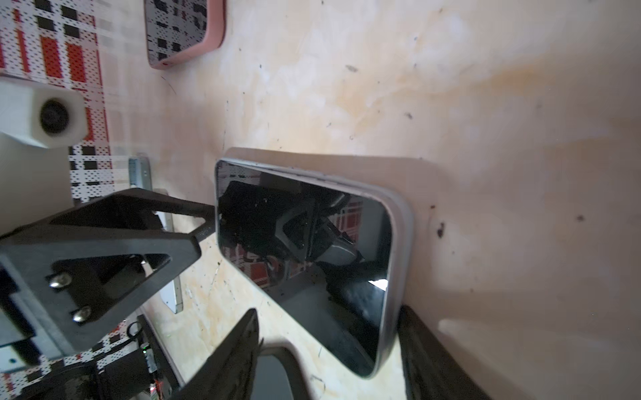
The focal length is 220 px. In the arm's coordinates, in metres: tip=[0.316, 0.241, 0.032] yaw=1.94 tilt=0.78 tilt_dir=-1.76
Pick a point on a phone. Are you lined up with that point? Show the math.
Phone: at (314, 234)
Going straight down, the gripper lands at: (337, 311)
Offset right in the image ≈ -0.012 m
Offset up in the image ≈ 0.033 m
Image right, in the arm's axes = (cos(yaw), sin(yaw)) = (cos(1.94), sin(1.94)) = (-0.361, 0.933)
Image up, in the arm's axes = (-sin(yaw), cos(yaw)) = (-0.933, -0.361)
Move = offset right × image right + offset up × image up = -0.012 × (-0.361, 0.933) + 0.033 × (-0.933, -0.361) = (-0.026, -0.023) m
Goal = tip + move = (0.316, 0.241) + (-0.026, -0.023) = (0.290, 0.218) m
Length of the move = √((-0.026)² + (-0.023)²) = 0.035 m
Lined up (within 0.02 m)? 0.035 ≥ 0.02, so no
